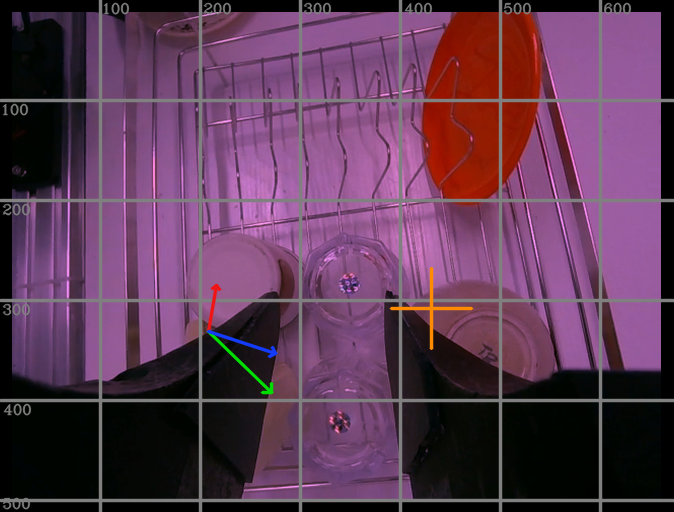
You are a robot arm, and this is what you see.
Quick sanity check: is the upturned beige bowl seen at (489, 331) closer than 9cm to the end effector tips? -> no
